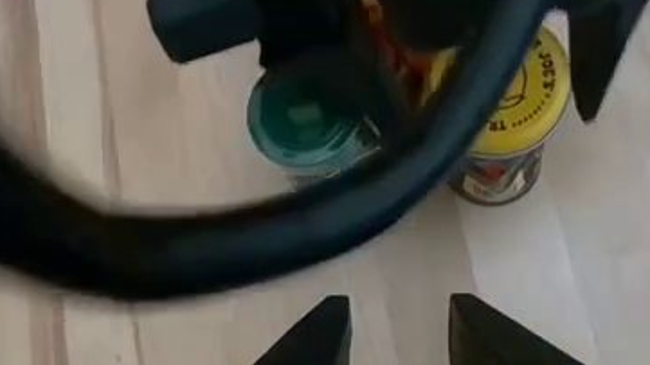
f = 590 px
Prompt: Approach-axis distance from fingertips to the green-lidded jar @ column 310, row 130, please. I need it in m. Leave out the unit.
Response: 0.11

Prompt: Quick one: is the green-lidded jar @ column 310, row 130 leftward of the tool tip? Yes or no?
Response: Yes.

